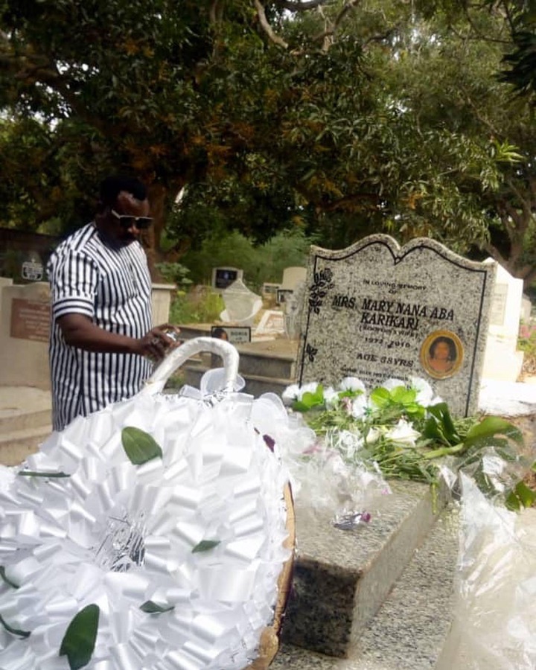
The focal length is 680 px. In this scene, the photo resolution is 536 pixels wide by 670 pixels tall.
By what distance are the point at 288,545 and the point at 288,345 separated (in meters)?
5.94

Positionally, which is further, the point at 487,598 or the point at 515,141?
the point at 515,141

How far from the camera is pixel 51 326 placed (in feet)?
6.83

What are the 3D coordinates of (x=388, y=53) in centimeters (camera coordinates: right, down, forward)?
(255, -599, 1449)

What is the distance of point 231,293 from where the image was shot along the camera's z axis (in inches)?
448

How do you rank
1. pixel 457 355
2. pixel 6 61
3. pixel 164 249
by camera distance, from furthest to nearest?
pixel 164 249 → pixel 6 61 → pixel 457 355

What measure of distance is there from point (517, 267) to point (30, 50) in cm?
1848

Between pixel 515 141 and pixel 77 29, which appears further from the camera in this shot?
pixel 515 141

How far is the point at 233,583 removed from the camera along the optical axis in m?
1.02

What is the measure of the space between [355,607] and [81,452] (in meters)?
0.95

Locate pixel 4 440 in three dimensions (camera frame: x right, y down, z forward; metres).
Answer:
(-1.83, 0.73, 4.75)

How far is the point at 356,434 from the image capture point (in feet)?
8.96

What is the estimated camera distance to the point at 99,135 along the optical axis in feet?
27.7

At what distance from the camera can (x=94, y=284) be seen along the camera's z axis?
1.98 meters

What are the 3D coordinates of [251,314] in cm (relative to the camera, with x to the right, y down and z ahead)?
(-27, -33, 1115)

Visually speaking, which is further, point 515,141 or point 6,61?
point 515,141

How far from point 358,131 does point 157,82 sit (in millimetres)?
1860

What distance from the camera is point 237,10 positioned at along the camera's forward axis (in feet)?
24.1

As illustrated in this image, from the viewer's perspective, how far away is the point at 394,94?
12.0 metres

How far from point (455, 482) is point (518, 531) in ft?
2.22

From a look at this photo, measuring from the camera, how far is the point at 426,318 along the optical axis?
155 inches

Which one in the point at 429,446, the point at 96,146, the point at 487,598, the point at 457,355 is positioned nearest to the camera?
the point at 487,598

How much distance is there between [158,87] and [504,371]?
521 cm
